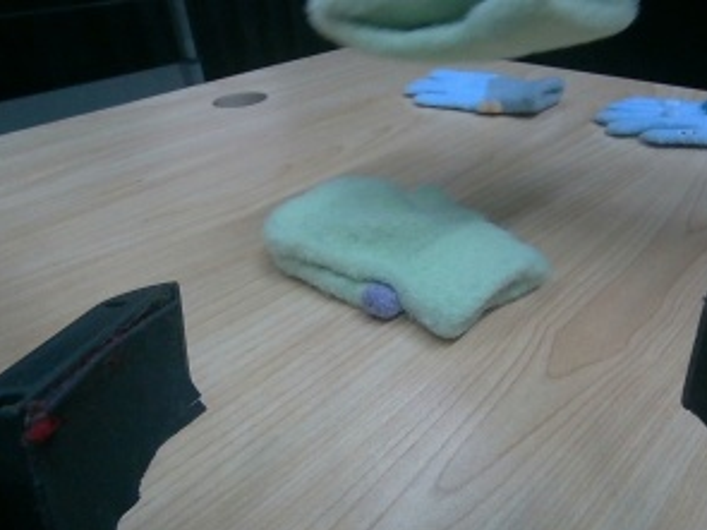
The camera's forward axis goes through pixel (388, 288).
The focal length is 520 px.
**Question:** Give the 3D coordinates of the blue glove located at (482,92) relative to the camera origin, in mm, with the axis convention x forward, y left, z up.
**Answer:** (418, -76, 158)

**Question:** Estimate where the green mitten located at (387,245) is relative to the camera in 3D, returning x, y, z in mm with axes x forward, y left, z up.
**Answer:** (217, 1, 18)

